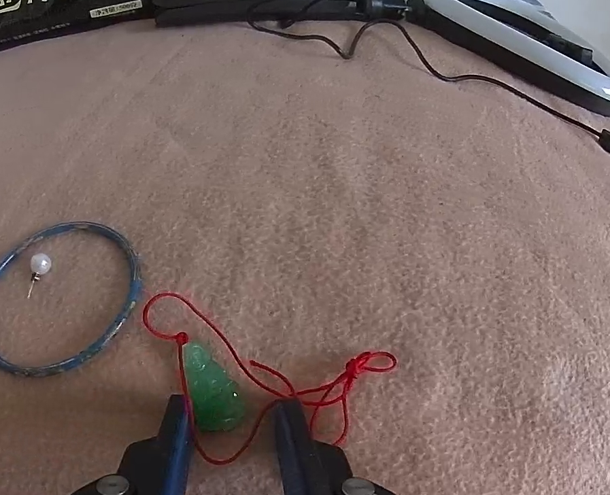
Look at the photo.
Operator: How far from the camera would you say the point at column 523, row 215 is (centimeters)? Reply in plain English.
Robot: The estimated depth of the point at column 523, row 215 from the camera is 18.7 cm.
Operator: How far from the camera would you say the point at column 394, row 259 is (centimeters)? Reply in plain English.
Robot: The estimated depth of the point at column 394, row 259 from the camera is 16.1 cm.
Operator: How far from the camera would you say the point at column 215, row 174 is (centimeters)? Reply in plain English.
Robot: The estimated depth of the point at column 215, row 174 from the camera is 18.3 cm.
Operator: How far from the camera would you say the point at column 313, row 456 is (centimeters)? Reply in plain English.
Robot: The estimated depth of the point at column 313, row 456 from the camera is 8.5 cm.
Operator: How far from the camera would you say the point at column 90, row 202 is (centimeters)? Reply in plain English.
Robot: The estimated depth of the point at column 90, row 202 from the camera is 16.7 cm.
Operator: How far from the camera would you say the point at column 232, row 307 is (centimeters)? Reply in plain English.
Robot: The estimated depth of the point at column 232, row 307 from the camera is 14.1 cm.
